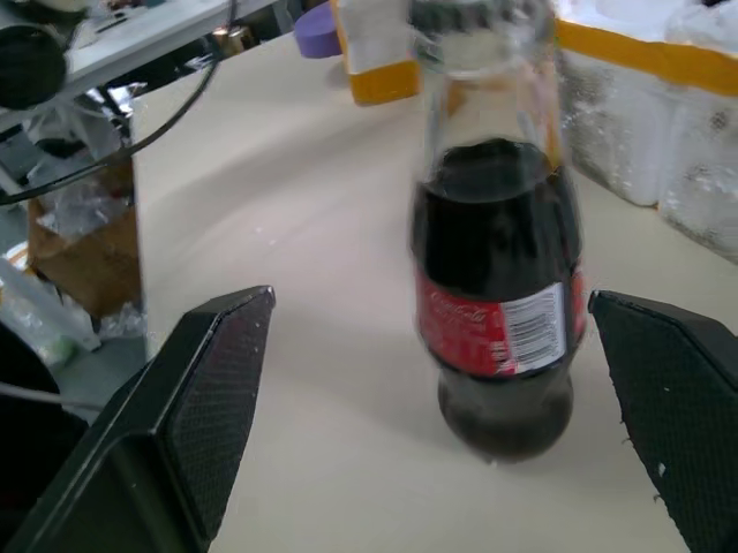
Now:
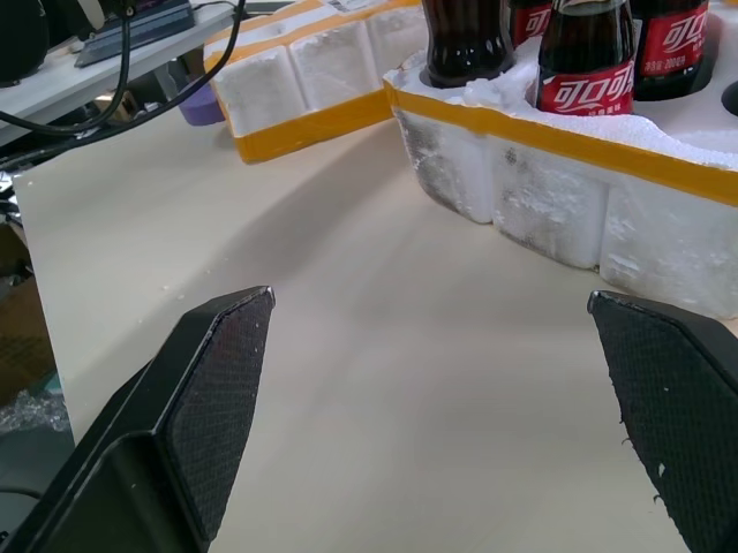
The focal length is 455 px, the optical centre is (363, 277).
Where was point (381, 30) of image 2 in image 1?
out of view
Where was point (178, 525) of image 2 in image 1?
on the gripper
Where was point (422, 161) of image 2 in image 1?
[574, 119]
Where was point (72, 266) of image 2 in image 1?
[171, 196]
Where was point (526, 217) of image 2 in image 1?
[717, 205]
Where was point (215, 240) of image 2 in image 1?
[314, 186]
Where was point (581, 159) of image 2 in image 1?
out of view
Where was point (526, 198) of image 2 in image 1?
[725, 180]
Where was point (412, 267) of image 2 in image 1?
hidden
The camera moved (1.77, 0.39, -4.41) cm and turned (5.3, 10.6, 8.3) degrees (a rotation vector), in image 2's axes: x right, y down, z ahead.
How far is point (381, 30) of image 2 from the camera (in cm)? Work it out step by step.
Same point in image 1: out of view, so can't triangulate
Depth ≈ 43.6 cm
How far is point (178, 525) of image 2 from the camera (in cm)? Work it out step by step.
Same point in image 1: it moves with the camera, so can't triangulate
Depth ≈ 6.4 cm
